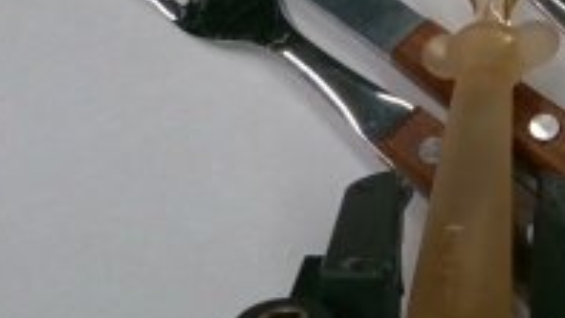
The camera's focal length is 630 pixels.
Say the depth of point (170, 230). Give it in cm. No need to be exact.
around 14 cm
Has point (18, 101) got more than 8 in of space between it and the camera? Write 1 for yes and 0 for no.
0
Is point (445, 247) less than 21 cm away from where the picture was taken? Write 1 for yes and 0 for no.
1
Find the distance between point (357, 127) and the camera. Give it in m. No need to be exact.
around 0.13 m
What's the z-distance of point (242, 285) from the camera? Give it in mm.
around 127 mm
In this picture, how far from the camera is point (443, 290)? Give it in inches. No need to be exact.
around 3 in
